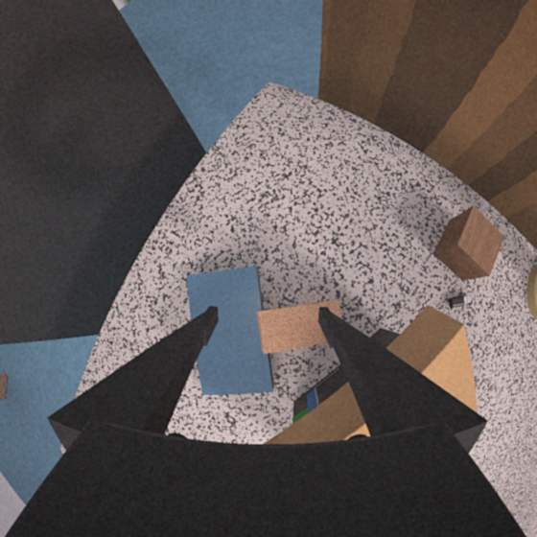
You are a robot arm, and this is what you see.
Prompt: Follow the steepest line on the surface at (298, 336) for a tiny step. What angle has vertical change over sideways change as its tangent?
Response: 14°

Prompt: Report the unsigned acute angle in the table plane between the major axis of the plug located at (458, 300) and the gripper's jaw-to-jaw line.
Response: 6°

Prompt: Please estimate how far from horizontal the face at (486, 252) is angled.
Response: 0°

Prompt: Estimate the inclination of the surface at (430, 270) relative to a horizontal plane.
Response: 0°

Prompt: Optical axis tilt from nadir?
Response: 10°

